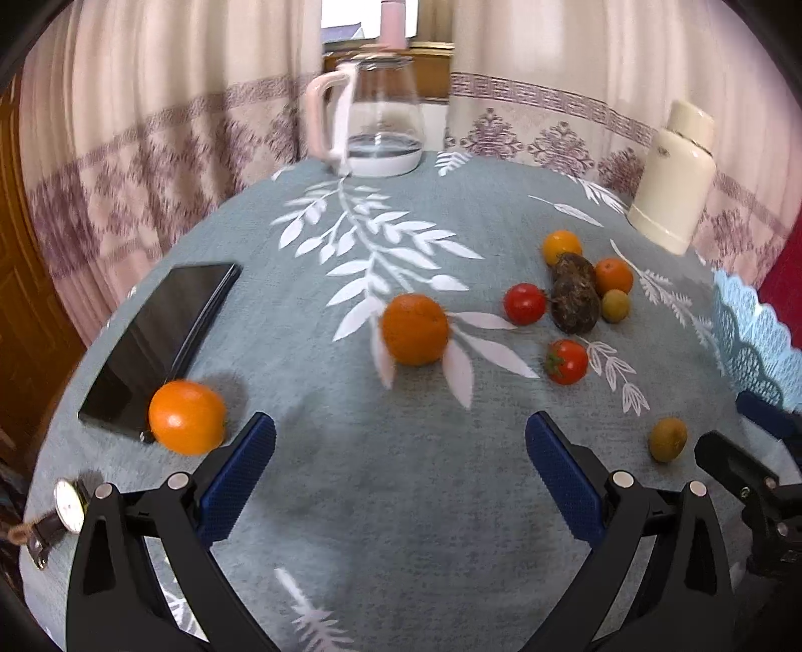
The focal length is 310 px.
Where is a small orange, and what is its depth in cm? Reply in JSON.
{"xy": [413, 320], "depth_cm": 15.8}
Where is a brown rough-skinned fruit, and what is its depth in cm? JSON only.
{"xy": [575, 300], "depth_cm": 18.7}
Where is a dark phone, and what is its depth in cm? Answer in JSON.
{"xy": [154, 351], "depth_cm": 15.4}
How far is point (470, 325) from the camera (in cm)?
19.9
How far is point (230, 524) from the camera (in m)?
0.066
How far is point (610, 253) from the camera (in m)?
0.280
